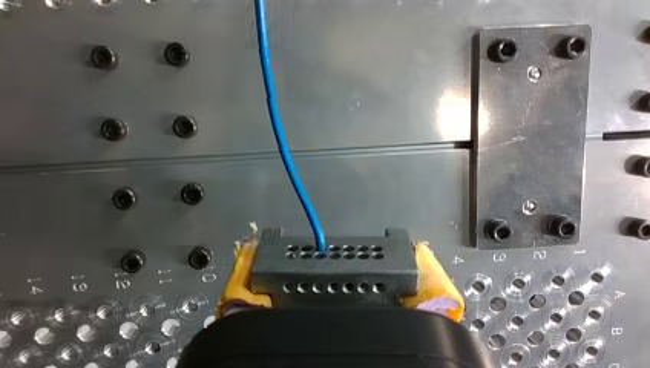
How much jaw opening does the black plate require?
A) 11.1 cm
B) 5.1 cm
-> B)
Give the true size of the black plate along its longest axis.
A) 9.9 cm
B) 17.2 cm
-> A)
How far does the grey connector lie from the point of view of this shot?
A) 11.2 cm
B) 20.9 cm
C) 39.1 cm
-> A)
